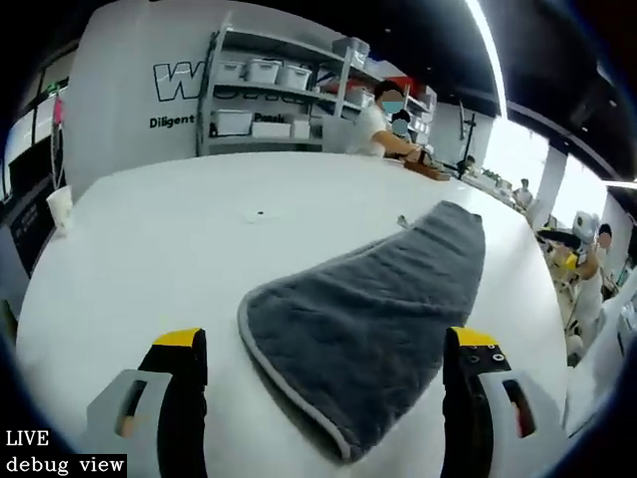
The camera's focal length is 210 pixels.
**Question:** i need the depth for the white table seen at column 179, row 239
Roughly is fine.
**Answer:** About 24 centimeters

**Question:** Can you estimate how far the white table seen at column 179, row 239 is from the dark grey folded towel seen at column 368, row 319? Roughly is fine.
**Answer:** About 26 centimeters

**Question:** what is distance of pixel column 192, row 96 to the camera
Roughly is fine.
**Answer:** About 160 centimeters

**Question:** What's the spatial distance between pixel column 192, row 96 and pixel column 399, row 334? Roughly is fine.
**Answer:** About 266 centimeters

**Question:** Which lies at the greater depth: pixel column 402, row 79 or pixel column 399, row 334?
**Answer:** Pixel column 402, row 79

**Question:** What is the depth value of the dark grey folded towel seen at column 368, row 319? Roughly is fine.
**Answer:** About 18 centimeters

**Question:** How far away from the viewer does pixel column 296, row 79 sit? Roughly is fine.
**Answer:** About 172 centimeters

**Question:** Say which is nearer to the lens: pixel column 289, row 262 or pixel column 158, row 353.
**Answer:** Pixel column 158, row 353

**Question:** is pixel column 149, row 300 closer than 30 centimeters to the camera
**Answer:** Yes

